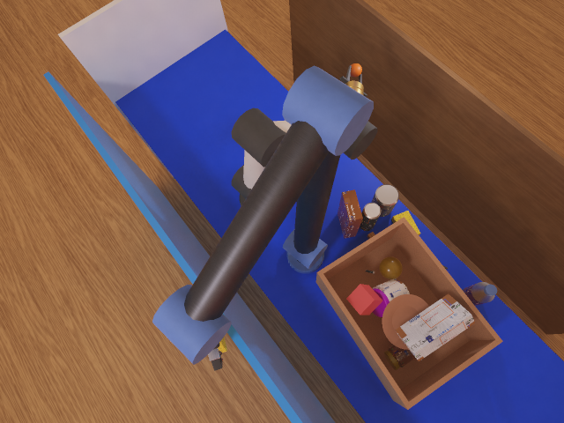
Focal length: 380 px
Prompt: the can seen at 369,216 or pixel 519,198 nearer to camera
Response: The can seen at 369,216.

Prompt: the box seen at 349,213 or pixel 147,285 nearer to camera
Response: The box seen at 349,213.

Prompt: pixel 293,41 or the ball seen at 390,268 nearer to camera
Response: The ball seen at 390,268.

Prompt: pixel 410,258 or pixel 156,175 nearer to camera
Response: Pixel 410,258.

